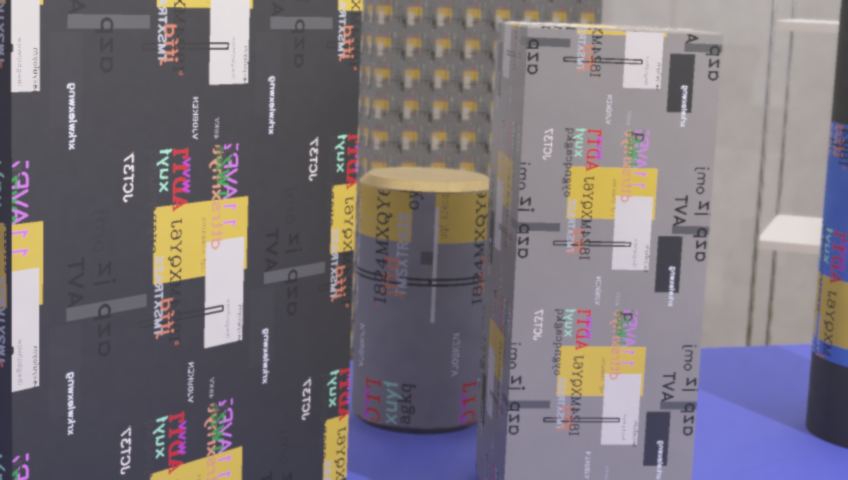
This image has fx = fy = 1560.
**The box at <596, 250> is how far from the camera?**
Around 61 cm.

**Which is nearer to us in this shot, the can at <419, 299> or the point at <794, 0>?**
The can at <419, 299>.

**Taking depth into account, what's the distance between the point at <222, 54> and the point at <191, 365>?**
Around 11 cm.

